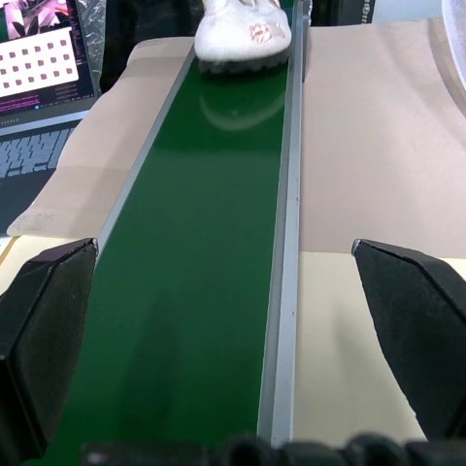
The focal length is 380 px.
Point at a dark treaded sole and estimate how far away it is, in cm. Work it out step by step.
Pixel: (269, 62)
Endpoints: (200, 70), (289, 57)
Apparent size = sqrt((289 - 200)^2 + (70 - 57)^2) = 90 px
Real size ≈ 6.7 cm
Depth = focal length * real size / apparent size = 380 * 6.7 / 90 = 28.3 cm
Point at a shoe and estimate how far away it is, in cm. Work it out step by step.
Pixel: (244, 34)
Endpoints: (195, 36), (290, 36)
Apparent size = 290 - 195 = 95 px
Real size ≈ 7.1 cm
Depth = focal length * real size / apparent size = 380 * 7.1 / 95 = 28.4 cm
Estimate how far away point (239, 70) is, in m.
0.280
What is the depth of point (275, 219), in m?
0.166
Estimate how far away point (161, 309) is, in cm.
14.2
